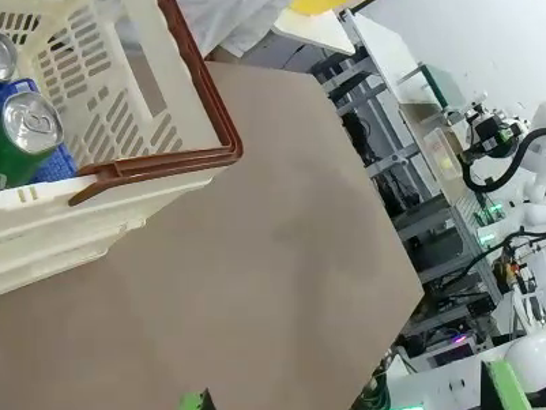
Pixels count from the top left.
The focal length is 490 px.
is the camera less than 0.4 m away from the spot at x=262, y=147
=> no
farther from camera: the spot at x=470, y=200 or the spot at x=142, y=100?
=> the spot at x=470, y=200
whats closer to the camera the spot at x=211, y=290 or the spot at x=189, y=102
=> the spot at x=189, y=102
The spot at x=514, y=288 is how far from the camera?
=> 2.469 m
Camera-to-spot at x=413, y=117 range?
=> 2.381 m
